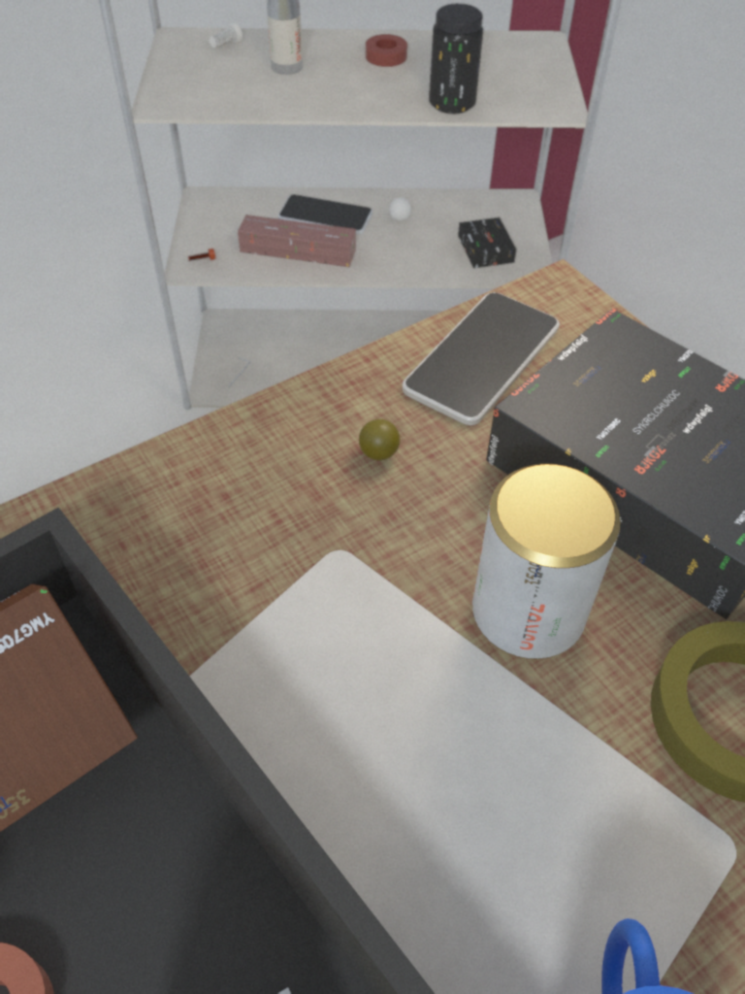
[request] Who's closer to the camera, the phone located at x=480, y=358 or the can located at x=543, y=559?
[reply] The can is nearer.
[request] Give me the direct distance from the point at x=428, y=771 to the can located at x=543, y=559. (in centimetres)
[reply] 14.4 centimeters
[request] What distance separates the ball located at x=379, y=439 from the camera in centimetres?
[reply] 66.9 centimeters, roughly.
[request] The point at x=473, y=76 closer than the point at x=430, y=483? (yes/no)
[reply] no
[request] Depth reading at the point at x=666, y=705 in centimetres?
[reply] It's 54.5 centimeters away.
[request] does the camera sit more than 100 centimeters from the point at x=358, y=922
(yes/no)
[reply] no
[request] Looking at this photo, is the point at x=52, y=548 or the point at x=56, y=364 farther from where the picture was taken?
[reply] The point at x=56, y=364, by depth.
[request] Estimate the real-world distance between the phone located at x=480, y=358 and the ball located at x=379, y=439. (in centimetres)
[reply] Roughly 13.5 centimeters.
